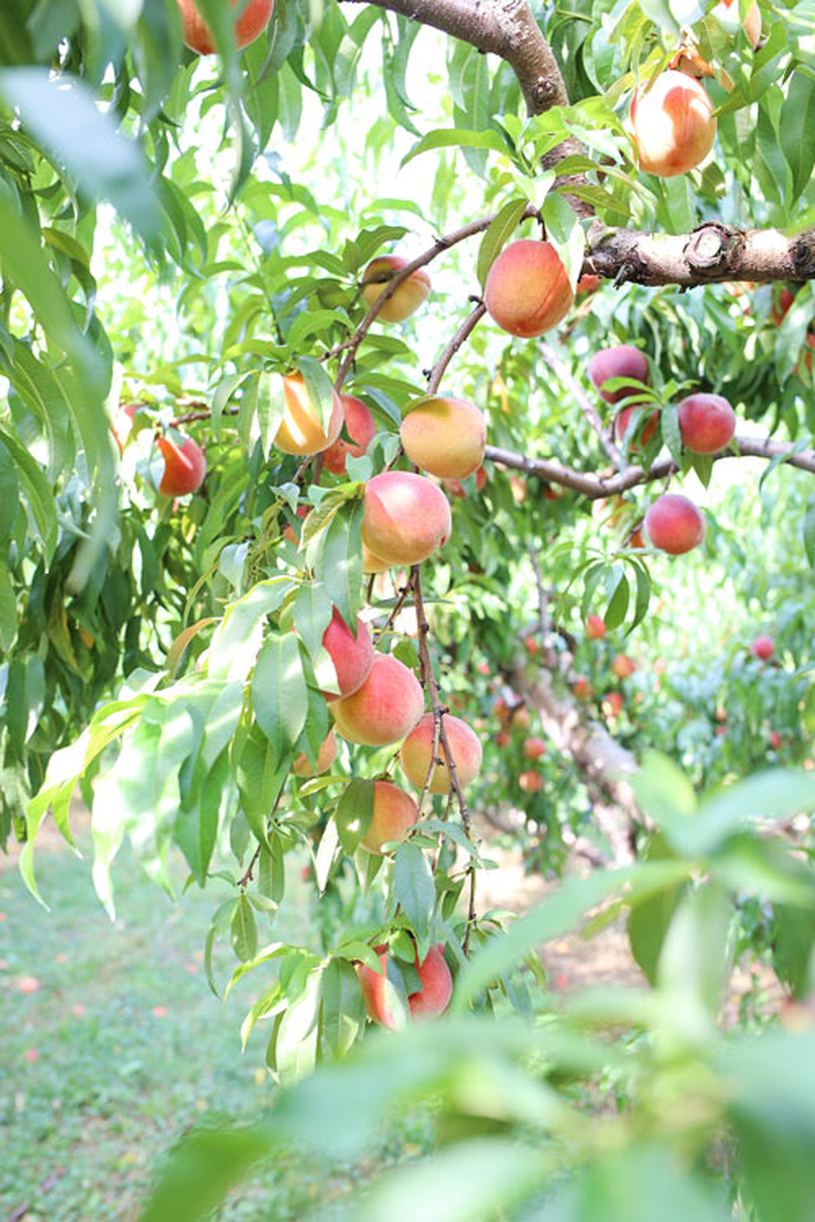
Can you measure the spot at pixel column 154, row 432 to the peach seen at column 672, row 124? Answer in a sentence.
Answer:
The 3D distance between the spot at pixel column 154, row 432 and the peach seen at column 672, row 124 comes to 0.66 metres.
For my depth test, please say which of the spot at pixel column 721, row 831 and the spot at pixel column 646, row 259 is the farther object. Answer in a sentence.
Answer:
Between the spot at pixel column 646, row 259 and the spot at pixel column 721, row 831, the one that lies farther from the camera is the spot at pixel column 646, row 259.
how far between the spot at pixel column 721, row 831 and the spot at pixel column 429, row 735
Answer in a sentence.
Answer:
The actual distance between the spot at pixel column 721, row 831 and the spot at pixel column 429, row 735 is close to 0.66 metres.
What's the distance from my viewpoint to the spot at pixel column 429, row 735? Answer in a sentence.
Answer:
The depth of the spot at pixel column 429, row 735 is 1.29 metres.
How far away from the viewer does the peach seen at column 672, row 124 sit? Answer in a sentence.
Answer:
The image puts the peach seen at column 672, row 124 at a depth of 1.31 metres.
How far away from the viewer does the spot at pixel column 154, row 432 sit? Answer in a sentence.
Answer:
From the viewpoint of this photo, the spot at pixel column 154, row 432 is 1.70 metres away.
